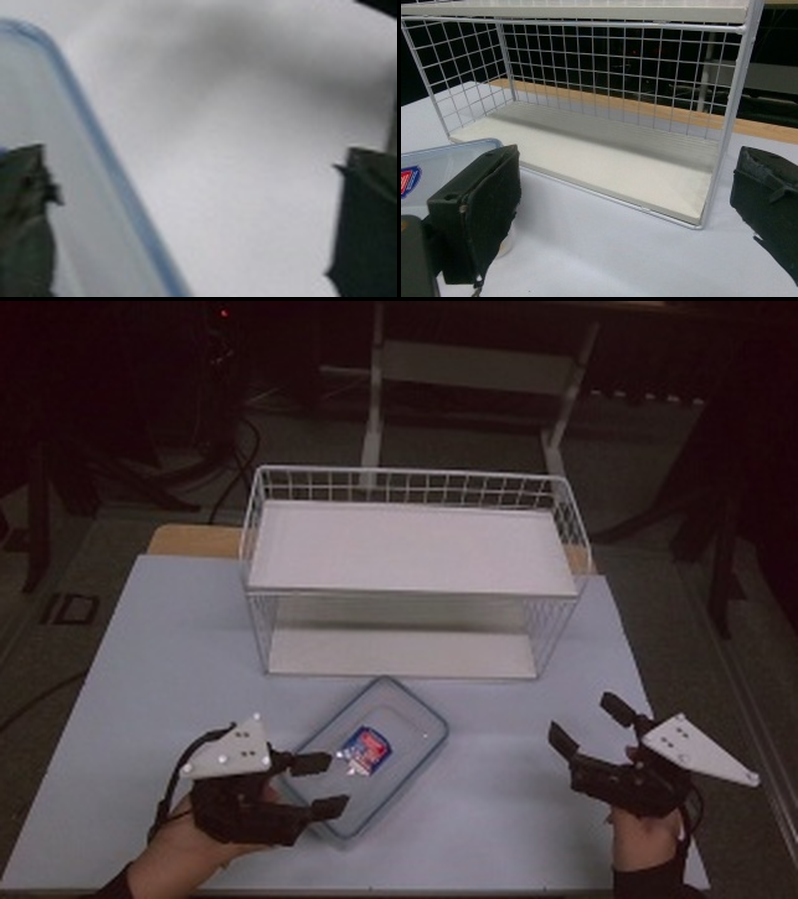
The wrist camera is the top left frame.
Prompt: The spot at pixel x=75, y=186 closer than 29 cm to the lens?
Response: Yes.

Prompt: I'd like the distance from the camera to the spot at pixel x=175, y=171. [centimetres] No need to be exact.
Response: The spot at pixel x=175, y=171 sits about 32 cm away.

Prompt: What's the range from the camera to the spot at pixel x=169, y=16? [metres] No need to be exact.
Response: Roughly 0.43 m from the viewpoint.

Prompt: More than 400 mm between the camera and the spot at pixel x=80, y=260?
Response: No.

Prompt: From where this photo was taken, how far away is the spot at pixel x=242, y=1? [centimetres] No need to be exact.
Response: The depth is 48 cm.

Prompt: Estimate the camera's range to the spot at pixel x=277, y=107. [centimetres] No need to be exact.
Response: Looks like 39 cm.

